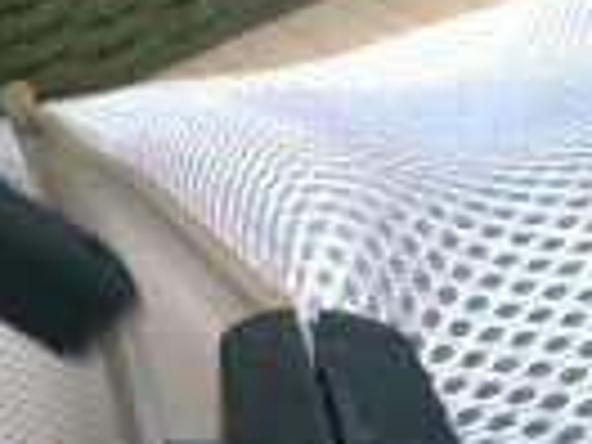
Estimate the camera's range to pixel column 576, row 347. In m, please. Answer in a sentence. From the viewpoint of this photo, pixel column 576, row 347 is 0.149 meters away.
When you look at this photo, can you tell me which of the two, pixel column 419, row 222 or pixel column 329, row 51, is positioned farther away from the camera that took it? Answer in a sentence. Between pixel column 329, row 51 and pixel column 419, row 222, the one that lies farther from the camera is pixel column 329, row 51.
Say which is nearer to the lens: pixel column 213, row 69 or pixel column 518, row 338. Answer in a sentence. Of pixel column 213, row 69 and pixel column 518, row 338, nearest the camera position is pixel column 518, row 338.
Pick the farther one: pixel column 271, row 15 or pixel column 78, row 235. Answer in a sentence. Of pixel column 271, row 15 and pixel column 78, row 235, the more remote from the camera is pixel column 271, row 15.
